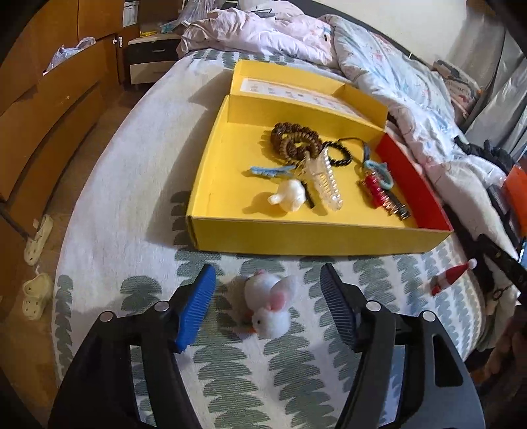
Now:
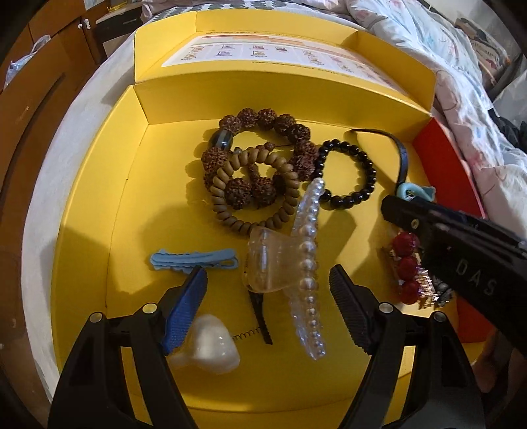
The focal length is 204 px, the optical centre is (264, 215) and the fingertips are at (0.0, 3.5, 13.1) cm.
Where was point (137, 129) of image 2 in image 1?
[224, 121]
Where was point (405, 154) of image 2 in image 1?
[368, 150]
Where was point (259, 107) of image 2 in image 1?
[293, 122]
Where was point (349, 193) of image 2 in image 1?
[338, 161]
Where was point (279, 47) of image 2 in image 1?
[299, 93]
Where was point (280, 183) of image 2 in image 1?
[309, 149]
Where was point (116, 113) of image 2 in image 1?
[224, 108]
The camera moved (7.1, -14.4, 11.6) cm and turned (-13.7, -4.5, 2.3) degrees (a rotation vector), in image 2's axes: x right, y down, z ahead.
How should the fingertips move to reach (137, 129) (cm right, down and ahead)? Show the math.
Match in image 1: (224, 121)
Lens distortion: too large to triangulate
Depth: about 15.4 cm
Right of the camera: about -12.2 cm
Down from the camera: about -8.2 cm
Offset = (right, down, depth) - fingertips = (-12.2, -8.2, 15.4) - (0.0, 3.5, 13.1) = (-12.2, -11.7, 2.3) cm
If I closed now, would that point be between the fingertips? no
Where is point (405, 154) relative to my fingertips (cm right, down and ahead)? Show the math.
Match in image 1: (368, 150)
Lens distortion: too large to triangulate
Depth: about 14.6 cm
Right of the camera: about 12.7 cm
Down from the camera: about -5.4 cm
Offset = (right, down, depth) - fingertips = (12.7, -5.4, 14.6) - (0.0, 3.5, 13.1) = (12.7, -8.9, 1.5) cm
If I closed now, would that point be between the fingertips? no
